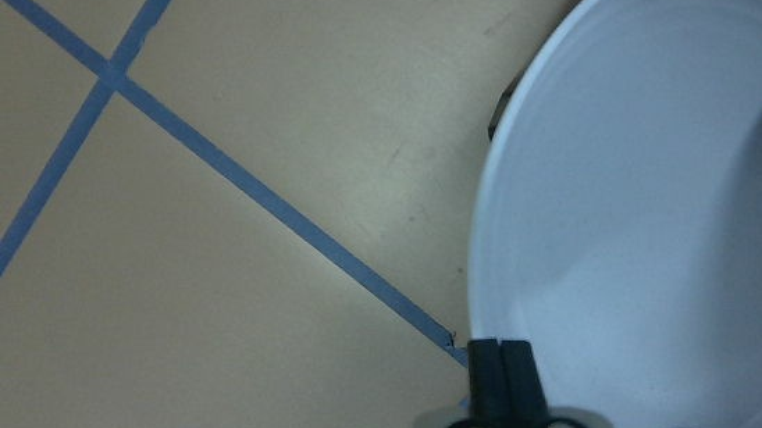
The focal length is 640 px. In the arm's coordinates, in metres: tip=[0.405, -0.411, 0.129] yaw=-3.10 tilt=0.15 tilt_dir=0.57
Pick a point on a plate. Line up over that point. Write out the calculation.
Plate: pixel (682, 225)
Where the gripper would land: (506, 315)
Error right in the image: about 0.062 m
Error up in the image: about 0.012 m
Image right, in the arm's axes = (cos(yaw), sin(yaw)) = (cos(-3.10), sin(-3.10)) = (-0.999, -0.042)
Image up, in the arm's axes = (-sin(yaw), cos(yaw)) = (0.042, -0.999)
Move = error right * image right + error up * image up = 0.062 * (-0.999, -0.042) + 0.012 * (0.042, -0.999) = (-0.061, -0.015) m
Target = tip + move = (0.405, -0.411) + (-0.061, -0.015) = (0.344, -0.426) m
Distance to move = sqrt((-0.061)^2 + (-0.015)^2) = 0.063 m
Lined up before the move (within 0.02 m)? 0.063 >= 0.02, so no
